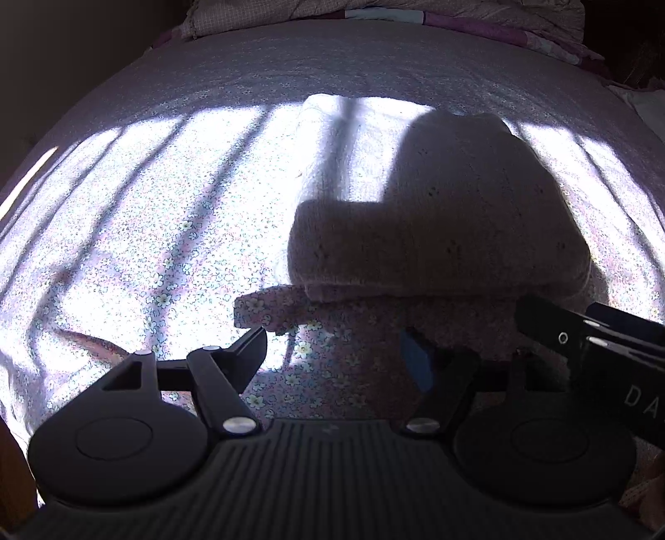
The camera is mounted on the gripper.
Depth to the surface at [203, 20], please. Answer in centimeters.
78.0
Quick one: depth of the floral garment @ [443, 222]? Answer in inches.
7.6
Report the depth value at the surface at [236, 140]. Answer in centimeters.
32.7
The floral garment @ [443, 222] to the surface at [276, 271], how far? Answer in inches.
4.7
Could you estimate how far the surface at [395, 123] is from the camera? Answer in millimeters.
268
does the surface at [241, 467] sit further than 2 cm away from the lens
Yes.
